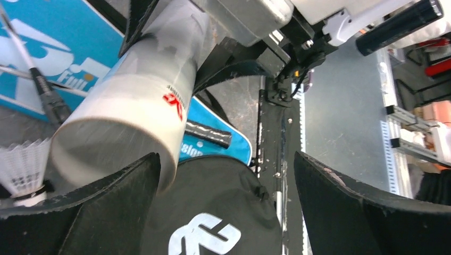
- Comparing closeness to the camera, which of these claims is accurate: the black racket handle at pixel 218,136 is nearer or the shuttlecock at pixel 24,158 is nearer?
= the shuttlecock is nearer
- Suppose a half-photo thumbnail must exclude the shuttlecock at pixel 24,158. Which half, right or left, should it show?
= right
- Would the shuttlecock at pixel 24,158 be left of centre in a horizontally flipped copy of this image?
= no
